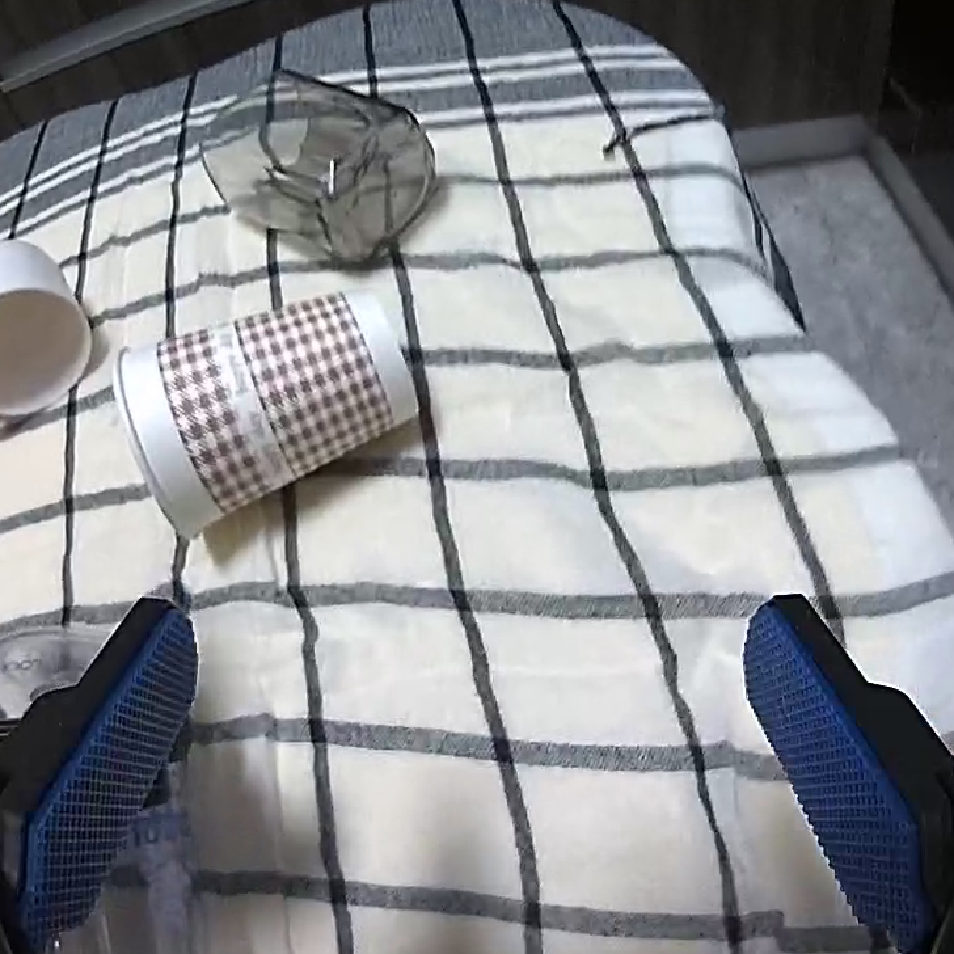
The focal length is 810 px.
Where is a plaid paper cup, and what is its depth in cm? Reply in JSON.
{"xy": [235, 409], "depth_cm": 24.9}
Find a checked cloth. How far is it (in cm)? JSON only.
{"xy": [526, 924], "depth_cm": 19.2}
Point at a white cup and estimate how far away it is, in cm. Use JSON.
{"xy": [16, 321], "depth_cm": 31.4}
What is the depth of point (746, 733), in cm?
20.9
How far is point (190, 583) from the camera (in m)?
0.278
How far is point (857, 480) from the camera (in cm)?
24.9
